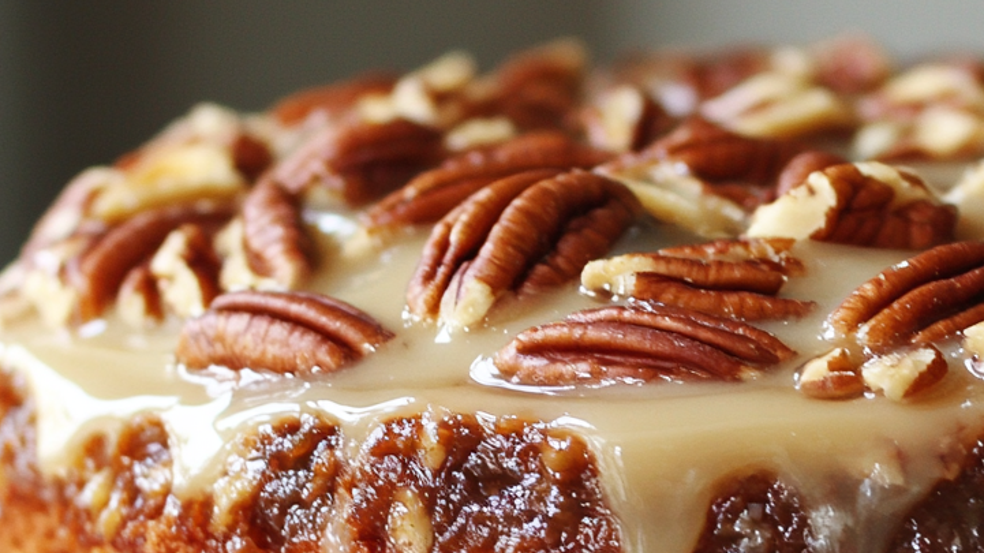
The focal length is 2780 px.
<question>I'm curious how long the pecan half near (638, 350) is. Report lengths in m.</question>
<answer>0.03</answer>
